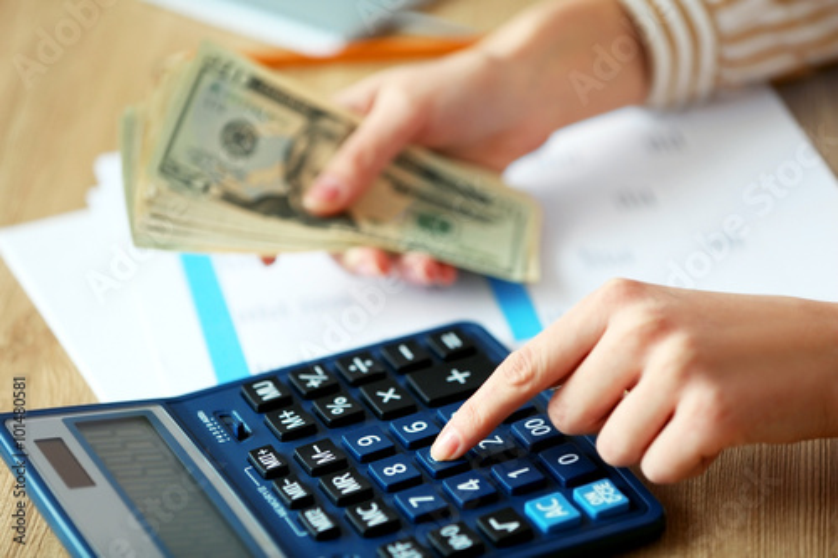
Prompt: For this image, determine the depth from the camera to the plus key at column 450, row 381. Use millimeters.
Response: 458 millimeters

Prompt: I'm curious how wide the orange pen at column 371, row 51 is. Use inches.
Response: 0.4 inches

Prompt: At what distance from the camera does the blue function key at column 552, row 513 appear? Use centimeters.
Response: 40.9 centimeters

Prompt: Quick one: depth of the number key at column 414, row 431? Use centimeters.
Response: 43.8 centimeters

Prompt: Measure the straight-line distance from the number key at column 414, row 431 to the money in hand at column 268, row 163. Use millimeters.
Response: 180 millimeters

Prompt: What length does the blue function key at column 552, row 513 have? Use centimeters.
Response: 1.4 centimeters

